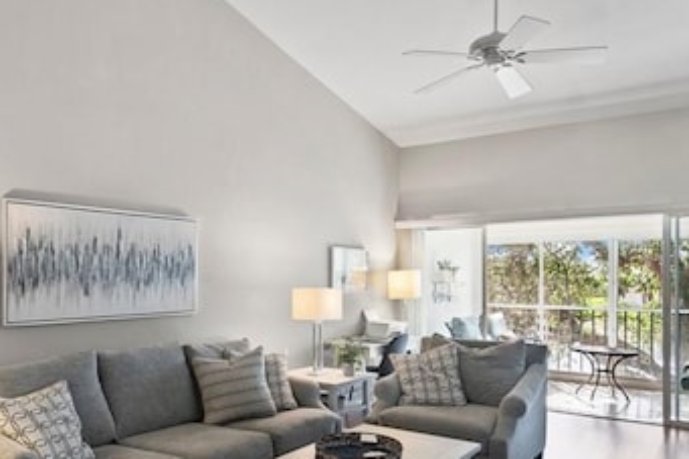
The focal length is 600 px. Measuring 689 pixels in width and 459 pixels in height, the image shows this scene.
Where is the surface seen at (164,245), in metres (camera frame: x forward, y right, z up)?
(4.14, -1.27, -0.12)

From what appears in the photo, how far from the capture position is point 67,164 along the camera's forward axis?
3.58m

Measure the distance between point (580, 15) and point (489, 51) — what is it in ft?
3.95

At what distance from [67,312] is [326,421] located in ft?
5.75

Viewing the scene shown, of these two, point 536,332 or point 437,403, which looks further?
point 536,332

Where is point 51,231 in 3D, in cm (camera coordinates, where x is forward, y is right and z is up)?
(342, -172, -2)

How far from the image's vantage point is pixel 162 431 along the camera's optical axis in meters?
3.41

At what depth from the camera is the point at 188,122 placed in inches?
175

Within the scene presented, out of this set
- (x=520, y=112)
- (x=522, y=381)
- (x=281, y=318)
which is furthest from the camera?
(x=520, y=112)

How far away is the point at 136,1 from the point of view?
13.3ft

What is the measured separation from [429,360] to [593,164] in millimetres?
3100

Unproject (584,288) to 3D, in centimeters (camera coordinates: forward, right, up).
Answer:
(787, 303, -77)

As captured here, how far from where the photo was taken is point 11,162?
3.29 metres

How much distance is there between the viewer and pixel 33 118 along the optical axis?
3405mm

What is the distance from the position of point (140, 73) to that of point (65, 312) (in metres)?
1.68

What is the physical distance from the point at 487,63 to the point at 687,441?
11.9 ft

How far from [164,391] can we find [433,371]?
177cm

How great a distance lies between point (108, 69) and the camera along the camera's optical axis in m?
3.85

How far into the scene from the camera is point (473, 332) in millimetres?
6916

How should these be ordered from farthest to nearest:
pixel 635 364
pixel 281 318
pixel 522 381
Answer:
pixel 635 364 → pixel 281 318 → pixel 522 381

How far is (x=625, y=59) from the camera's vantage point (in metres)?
5.08

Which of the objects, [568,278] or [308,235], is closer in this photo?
[308,235]

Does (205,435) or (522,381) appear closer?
(205,435)
